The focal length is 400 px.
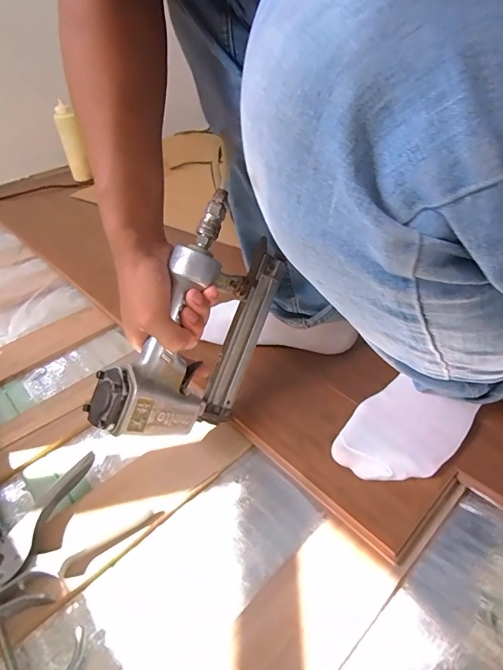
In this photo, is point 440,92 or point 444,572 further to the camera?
point 444,572

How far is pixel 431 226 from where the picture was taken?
0.480 ft

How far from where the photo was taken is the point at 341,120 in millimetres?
133

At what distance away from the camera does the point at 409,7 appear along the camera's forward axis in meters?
0.120

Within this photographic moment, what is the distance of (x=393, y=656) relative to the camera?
334 millimetres

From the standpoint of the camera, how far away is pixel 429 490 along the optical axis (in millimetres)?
418

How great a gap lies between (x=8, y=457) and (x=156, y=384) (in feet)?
0.779

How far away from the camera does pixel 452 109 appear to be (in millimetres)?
124

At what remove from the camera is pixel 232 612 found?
361 millimetres

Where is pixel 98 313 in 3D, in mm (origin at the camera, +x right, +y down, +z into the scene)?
(-266, -37, 702)

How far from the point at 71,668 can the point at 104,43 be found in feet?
1.658

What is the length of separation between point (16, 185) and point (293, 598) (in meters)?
1.284

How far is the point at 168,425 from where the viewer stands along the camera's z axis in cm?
41.1

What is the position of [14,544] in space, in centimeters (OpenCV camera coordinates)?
(-22.7, 20.1, 38.6)

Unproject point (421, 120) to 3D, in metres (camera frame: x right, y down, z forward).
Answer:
(0.054, -0.068, 0.129)

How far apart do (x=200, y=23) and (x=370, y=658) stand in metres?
0.573

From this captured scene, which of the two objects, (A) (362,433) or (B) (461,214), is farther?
(A) (362,433)

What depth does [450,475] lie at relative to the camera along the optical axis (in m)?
0.431

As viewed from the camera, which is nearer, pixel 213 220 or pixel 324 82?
pixel 324 82

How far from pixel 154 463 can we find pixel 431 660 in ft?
1.058

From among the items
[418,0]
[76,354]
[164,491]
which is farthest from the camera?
[76,354]

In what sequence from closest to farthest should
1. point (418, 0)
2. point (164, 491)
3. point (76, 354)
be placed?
point (418, 0) < point (164, 491) < point (76, 354)

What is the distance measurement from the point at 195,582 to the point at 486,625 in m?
0.258
